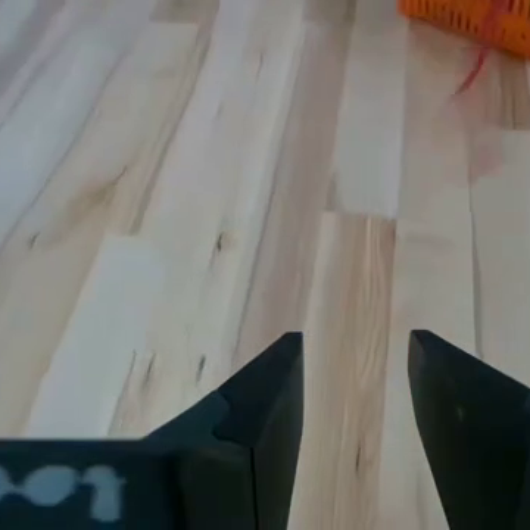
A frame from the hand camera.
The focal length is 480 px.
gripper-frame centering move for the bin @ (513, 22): Right: 0.13 m, up: 0.11 m.
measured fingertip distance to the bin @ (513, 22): 0.32 m.
